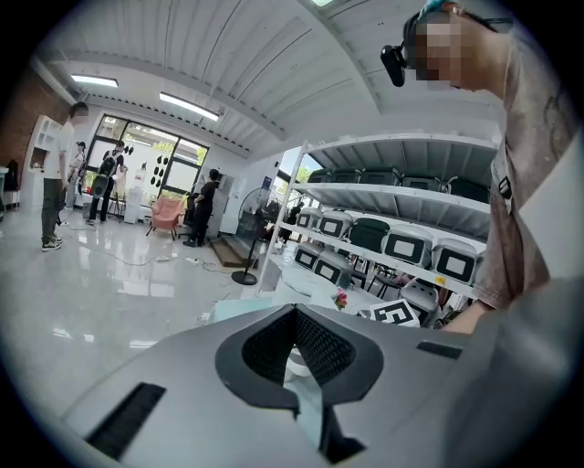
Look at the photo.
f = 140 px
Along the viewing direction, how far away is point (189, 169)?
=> 3.23 metres.
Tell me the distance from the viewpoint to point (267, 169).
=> 4.53 metres.
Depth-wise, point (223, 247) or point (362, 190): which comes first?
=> Point (362, 190).
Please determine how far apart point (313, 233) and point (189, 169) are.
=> 4.21 metres.
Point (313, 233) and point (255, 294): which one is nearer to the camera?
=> Point (313, 233).
